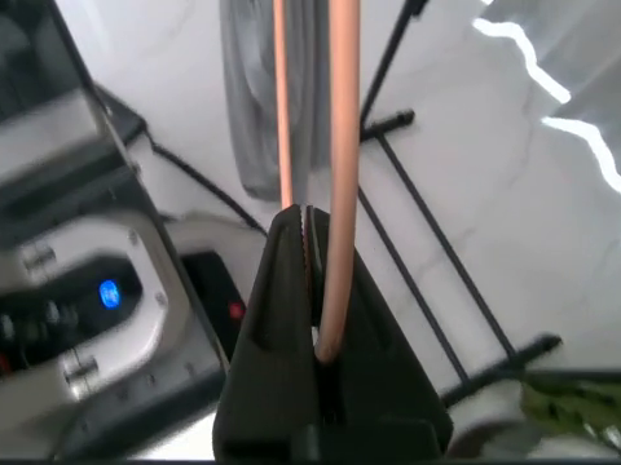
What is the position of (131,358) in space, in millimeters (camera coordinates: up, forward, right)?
(-101, 322, -144)

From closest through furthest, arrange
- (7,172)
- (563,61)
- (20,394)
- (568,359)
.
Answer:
(20,394)
(7,172)
(568,359)
(563,61)

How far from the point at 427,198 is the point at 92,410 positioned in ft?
3.470

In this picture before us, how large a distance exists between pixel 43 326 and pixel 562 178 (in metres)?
1.373

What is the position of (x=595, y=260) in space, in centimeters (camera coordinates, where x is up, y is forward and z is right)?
(-7.7, 122.2, 77.7)

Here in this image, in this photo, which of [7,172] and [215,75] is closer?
[7,172]

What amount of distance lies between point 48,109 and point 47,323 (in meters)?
0.201

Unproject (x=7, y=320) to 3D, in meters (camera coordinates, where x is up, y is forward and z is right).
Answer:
(-0.068, 0.296, -0.232)

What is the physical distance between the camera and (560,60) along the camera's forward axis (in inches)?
52.17

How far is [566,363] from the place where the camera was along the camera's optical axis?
3.664ft

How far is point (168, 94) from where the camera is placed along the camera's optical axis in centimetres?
118.6

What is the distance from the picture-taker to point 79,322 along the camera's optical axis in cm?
34.5

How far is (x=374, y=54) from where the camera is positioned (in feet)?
4.484

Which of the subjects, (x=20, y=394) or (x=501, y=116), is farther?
(x=501, y=116)

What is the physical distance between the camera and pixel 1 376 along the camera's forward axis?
0.280 metres

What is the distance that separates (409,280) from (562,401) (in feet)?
1.579

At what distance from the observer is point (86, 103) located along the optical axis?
37.5 centimetres

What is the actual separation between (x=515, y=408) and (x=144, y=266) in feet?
3.362

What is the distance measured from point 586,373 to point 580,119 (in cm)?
86.1

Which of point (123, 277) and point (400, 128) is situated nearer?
point (123, 277)

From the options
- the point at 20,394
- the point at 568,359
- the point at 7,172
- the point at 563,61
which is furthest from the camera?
the point at 563,61

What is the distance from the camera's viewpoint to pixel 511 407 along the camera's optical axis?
3.441 feet

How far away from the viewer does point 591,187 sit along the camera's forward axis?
129.0 cm
